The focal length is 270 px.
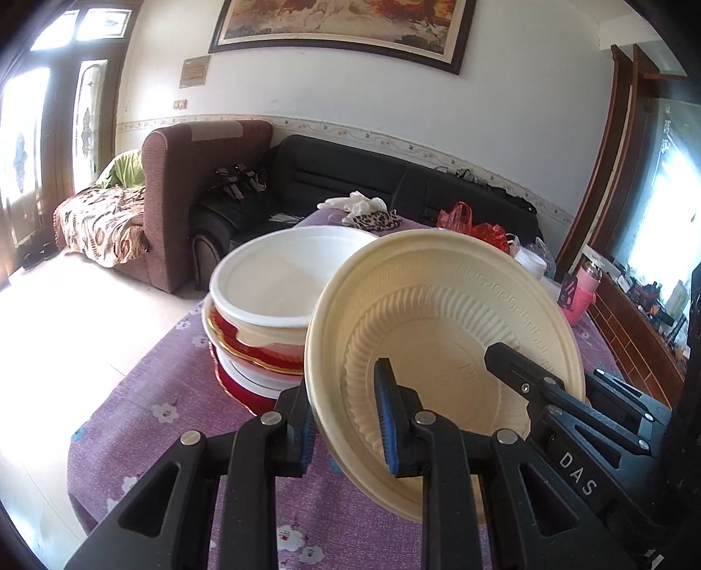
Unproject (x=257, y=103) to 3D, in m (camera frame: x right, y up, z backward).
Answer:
(-0.695, 1.433, -1.550)

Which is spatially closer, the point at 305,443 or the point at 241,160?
the point at 305,443

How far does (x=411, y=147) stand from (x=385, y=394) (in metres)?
1.847

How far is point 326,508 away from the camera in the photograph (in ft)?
0.547

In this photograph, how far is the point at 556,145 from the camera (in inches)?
50.35

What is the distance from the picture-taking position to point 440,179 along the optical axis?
1.464 m

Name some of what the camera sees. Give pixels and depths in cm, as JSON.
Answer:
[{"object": "white bowl", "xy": [281, 281], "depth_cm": 24.9}, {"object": "cream ribbed plastic plate", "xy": [443, 333], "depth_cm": 15.6}, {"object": "purple floral tablecloth", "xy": [145, 395], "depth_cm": 19.3}]

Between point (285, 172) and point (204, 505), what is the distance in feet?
5.721

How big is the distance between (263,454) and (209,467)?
0.068ft

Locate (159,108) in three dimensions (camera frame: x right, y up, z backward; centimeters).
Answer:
(-181.0, 177.0, -159.5)

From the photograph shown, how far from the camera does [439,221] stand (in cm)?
131.3

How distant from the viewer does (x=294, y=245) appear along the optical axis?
263 millimetres

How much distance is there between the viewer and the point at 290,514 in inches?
6.07

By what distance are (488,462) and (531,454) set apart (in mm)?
14

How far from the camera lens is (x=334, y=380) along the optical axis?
98 mm

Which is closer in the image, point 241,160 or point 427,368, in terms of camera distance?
point 427,368

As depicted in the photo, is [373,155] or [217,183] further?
[373,155]

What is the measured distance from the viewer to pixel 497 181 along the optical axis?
61.01 inches
